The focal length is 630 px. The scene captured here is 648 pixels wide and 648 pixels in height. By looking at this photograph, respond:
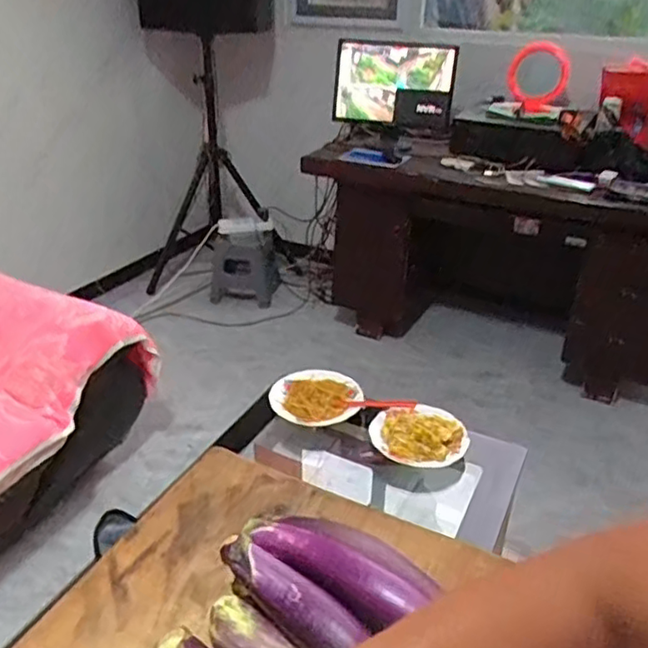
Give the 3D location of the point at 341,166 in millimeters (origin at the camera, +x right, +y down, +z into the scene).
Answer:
(61, -561, 2244)

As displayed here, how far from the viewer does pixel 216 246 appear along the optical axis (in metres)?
2.81

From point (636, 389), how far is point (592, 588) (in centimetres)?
231.1

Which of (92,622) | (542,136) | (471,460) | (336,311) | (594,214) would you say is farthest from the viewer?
(336,311)

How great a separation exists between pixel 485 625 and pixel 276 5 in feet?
8.17

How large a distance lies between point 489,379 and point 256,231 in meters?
1.16

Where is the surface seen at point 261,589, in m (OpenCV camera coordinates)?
(-0.052, 0.224, 0.531)

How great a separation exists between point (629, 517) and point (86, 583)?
1810 mm

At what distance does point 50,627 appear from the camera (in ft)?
1.89

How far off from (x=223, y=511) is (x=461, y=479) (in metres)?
0.73

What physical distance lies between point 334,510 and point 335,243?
2.05 meters

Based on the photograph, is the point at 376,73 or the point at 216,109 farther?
the point at 216,109

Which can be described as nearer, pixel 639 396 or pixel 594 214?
pixel 594 214

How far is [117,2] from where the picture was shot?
230.4 cm

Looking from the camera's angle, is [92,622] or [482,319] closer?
[92,622]

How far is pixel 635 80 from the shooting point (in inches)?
97.38

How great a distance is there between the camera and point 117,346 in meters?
1.66

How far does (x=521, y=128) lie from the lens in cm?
240.7

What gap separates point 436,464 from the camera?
1248mm

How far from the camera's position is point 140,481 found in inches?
71.63

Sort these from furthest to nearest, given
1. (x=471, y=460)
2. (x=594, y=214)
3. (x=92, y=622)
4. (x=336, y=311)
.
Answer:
(x=336, y=311) → (x=594, y=214) → (x=471, y=460) → (x=92, y=622)

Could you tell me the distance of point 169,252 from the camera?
9.271ft

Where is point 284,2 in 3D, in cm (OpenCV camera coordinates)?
(-15.2, -123.3, 241.1)
